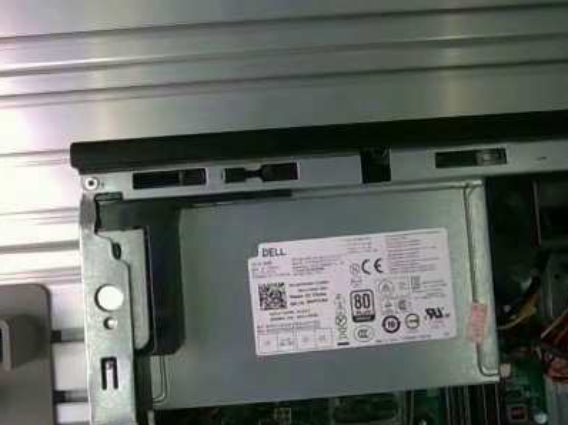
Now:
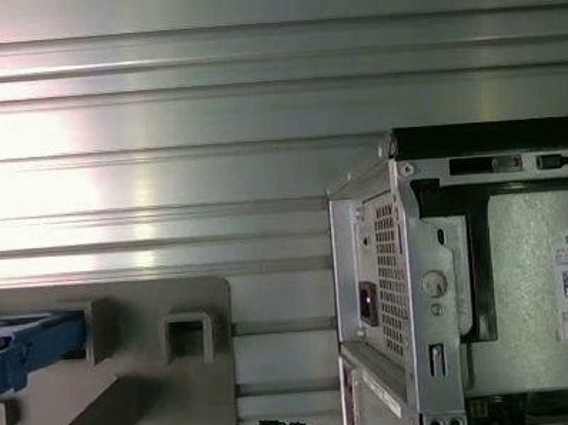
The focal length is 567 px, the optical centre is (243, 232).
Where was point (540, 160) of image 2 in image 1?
[223, 173]
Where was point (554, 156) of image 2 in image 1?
[237, 169]
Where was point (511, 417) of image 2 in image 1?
[321, 424]
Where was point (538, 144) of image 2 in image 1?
[223, 157]
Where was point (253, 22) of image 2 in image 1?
[77, 29]
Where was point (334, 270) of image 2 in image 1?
hidden
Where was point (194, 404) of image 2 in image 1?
[12, 410]
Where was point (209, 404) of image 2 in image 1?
[26, 410]
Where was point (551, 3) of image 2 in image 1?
[375, 11]
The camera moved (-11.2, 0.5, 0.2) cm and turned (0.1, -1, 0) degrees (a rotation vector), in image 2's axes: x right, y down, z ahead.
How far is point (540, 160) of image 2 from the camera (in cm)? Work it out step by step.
Same point in image 1: (223, 173)
Lens distortion: small
Without the rotation = (223, 173) rotated by (-0.1, 1, 0) degrees = (233, 174)
Disparity in x = 233 − 540 = -307 px
Pixels from centre = 233 − 243 = -10 px
Depth = (focal length × move right − pixels from centre × move ahead) ÷ disparity = (567 × (-11.2) − (-10) × 0.2) ÷ (-307) = (-6350.4 − (-2)) ÷ (-307) = -6348.4 ÷ (-307) = 20.7 cm
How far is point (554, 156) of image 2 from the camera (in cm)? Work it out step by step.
Same point in image 1: (237, 169)
Lens distortion: small
Without the rotation = (237, 169) rotated by (-0.1, 1, 0) degrees = (247, 170)
Disparity in x = 247 − 554 = -307 px
Pixels from centre = 247 − 243 = 4 px
Depth = (focal length × move right − pixels from centre × move ahead) ÷ disparity = (567 × (-11.2) − 4 × 0.2) ÷ (-307) = (-6350.4 − 0.8) ÷ (-307) = -6351.2 ÷ (-307) = 20.7 cm
